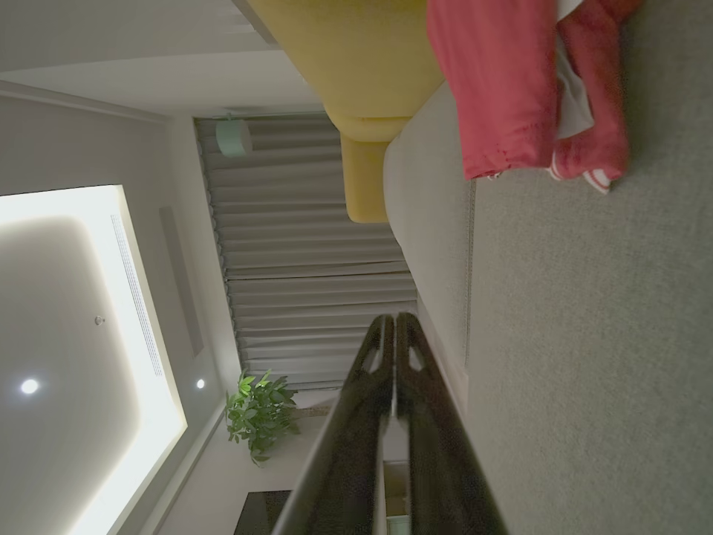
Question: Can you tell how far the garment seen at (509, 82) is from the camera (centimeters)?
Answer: The garment seen at (509, 82) sits about 16.1 centimeters away.

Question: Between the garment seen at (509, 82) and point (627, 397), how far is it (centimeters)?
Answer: roughly 14.7 centimeters

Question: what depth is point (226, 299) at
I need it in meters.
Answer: About 4.055 meters from the camera.

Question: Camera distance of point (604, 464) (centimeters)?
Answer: Close to 15.7 centimeters.

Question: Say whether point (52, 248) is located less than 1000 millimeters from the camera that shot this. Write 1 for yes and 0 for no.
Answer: 0

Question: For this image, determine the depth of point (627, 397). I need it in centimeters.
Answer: Depth: 14.3 centimeters.

